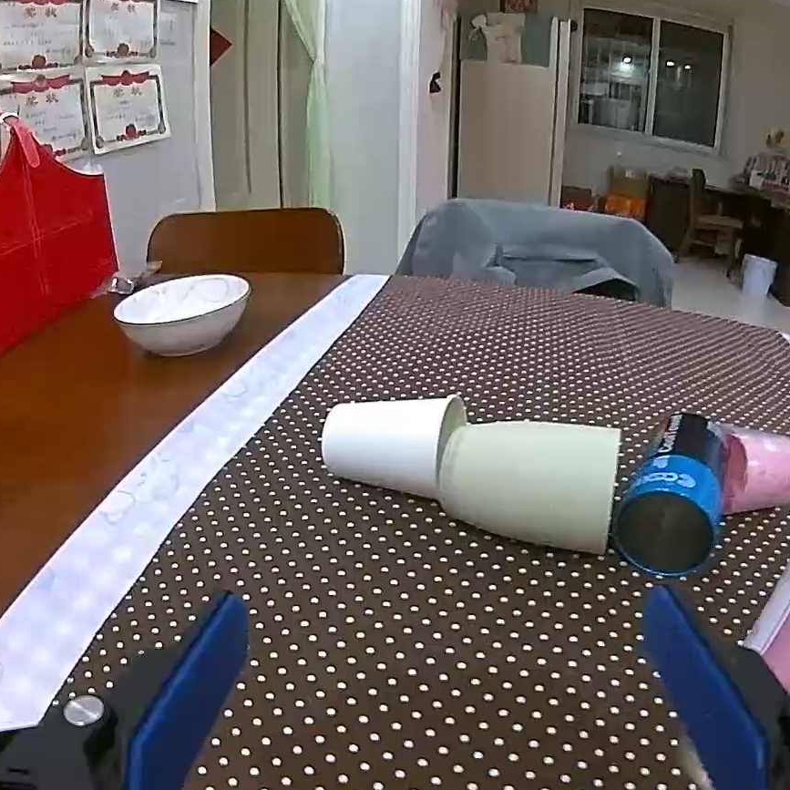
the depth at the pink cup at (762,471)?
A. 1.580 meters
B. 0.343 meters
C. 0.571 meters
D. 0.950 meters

B

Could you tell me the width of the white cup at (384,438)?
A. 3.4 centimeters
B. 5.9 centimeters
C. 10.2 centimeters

B

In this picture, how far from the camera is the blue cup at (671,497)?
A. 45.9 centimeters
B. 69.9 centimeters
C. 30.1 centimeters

C

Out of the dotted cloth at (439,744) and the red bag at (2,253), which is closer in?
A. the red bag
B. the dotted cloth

B

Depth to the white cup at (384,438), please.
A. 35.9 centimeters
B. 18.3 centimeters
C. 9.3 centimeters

A

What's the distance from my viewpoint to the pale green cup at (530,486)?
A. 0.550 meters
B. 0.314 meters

B

